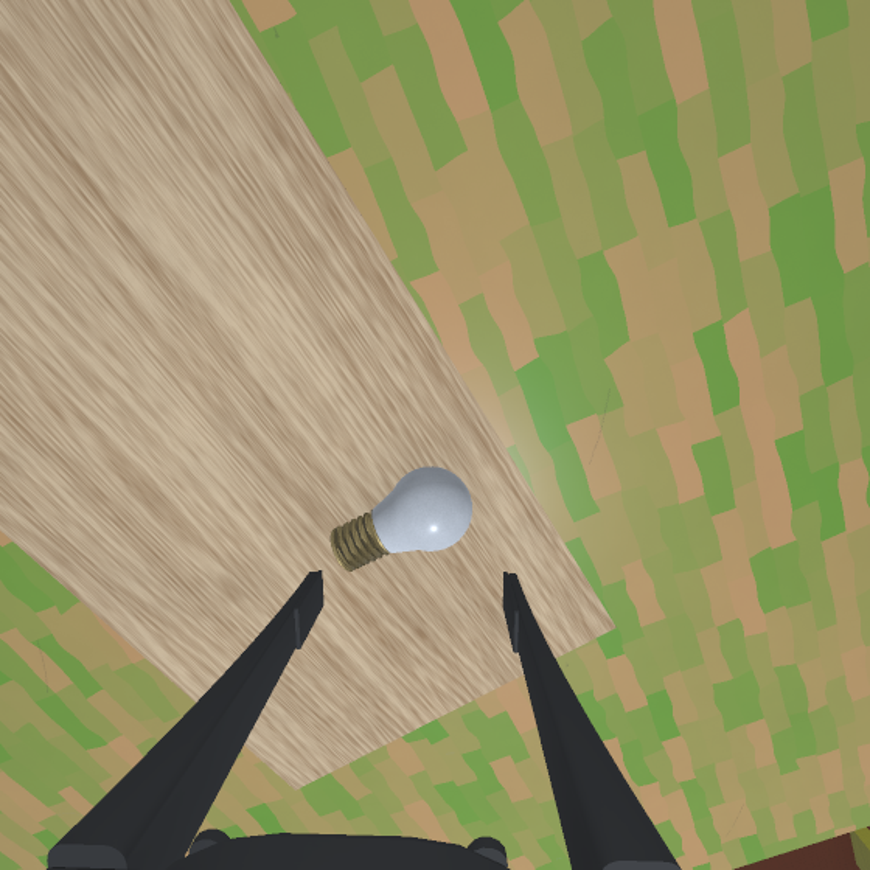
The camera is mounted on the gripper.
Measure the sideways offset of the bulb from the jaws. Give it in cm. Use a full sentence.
The lateral shift required before the jaws line up with the bulb is 0.7 cm to the left.

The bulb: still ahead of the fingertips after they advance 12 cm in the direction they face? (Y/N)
N.

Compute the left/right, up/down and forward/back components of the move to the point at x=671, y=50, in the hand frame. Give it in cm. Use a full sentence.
Your fingertips get to the point at x=671, y=50 if you move the hand 10.9 cm to the right, 21.4 cm up and 7.3 cm forward.

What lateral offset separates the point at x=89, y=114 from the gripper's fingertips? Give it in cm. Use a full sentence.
The lateral move that lines the hand up with the point at x=89, y=114 is 14.3 cm to the left.

